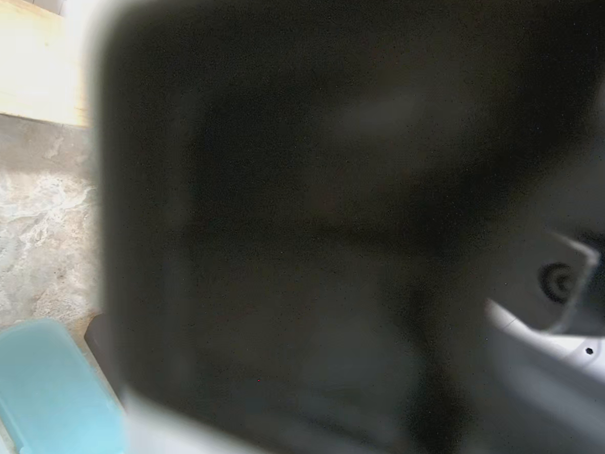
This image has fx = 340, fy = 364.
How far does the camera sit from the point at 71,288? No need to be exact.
37 centimeters

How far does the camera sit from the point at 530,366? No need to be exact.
5 centimeters

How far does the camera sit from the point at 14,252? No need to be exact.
35 centimeters

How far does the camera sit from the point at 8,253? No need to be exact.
34 centimeters

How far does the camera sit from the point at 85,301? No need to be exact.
37 centimeters

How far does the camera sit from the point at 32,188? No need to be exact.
42 centimeters

